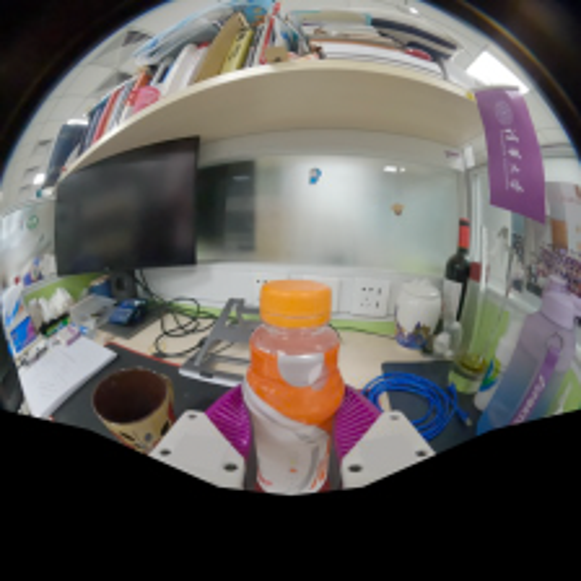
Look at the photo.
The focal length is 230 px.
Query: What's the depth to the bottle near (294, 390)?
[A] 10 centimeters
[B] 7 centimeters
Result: A
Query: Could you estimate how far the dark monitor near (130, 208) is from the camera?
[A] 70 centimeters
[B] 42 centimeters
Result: B
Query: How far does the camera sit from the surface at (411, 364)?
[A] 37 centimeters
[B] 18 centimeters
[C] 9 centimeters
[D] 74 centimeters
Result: A
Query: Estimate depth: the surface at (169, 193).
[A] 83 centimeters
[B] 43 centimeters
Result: B
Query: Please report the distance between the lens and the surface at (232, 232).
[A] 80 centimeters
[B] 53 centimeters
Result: B
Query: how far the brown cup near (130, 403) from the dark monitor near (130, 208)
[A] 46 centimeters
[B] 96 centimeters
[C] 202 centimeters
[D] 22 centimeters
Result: A
